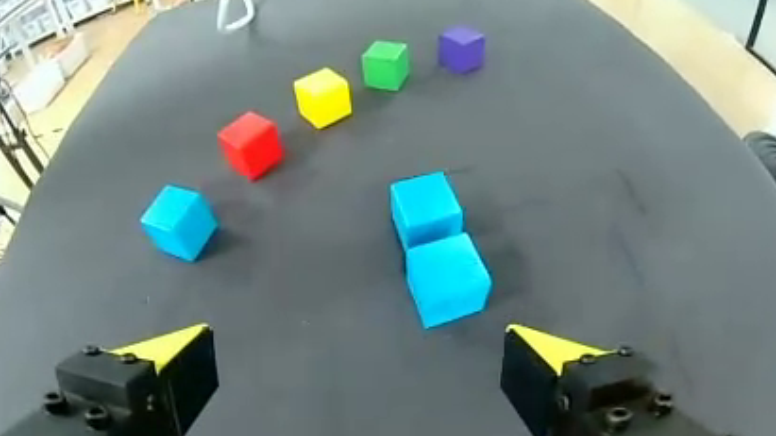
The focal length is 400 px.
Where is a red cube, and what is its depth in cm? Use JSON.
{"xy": [250, 140], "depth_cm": 24.8}
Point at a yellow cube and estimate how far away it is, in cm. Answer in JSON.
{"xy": [325, 100], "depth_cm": 28.5}
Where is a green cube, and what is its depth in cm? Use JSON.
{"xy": [384, 63], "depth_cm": 31.0}
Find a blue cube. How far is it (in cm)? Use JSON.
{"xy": [446, 272], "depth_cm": 17.1}
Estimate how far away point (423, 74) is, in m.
0.34
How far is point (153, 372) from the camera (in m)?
0.07
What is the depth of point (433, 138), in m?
0.28
